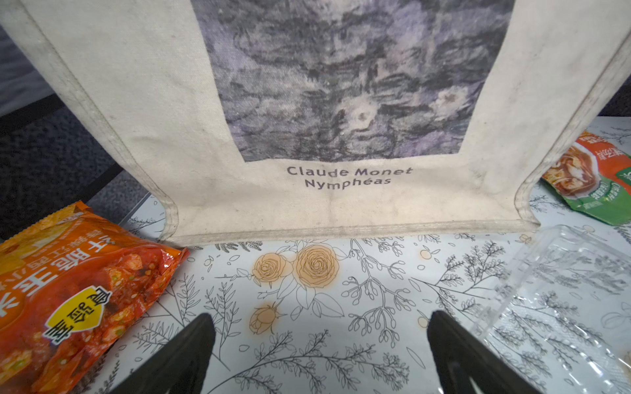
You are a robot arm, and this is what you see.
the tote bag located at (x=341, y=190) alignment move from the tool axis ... right 0.8 inches, up 0.1 inches
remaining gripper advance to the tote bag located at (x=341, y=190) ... 4.6 inches
